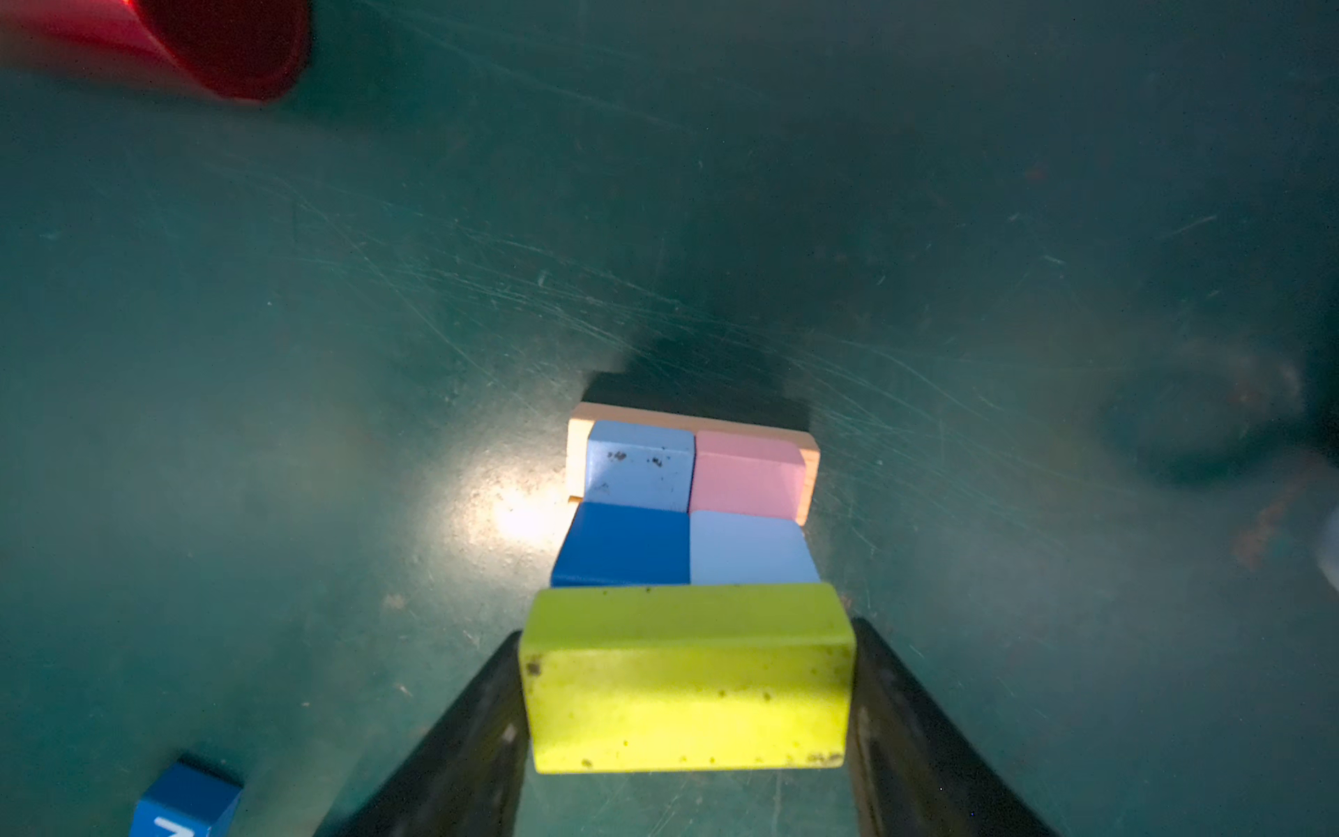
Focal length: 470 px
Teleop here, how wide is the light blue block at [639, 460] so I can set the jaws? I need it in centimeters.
2.8 cm

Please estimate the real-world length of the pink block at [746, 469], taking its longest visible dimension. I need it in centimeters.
2.9 cm

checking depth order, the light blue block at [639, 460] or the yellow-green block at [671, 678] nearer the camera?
the yellow-green block

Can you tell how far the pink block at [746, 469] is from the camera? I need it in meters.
0.124 m

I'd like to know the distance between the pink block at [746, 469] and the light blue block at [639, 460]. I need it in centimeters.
2.8 cm

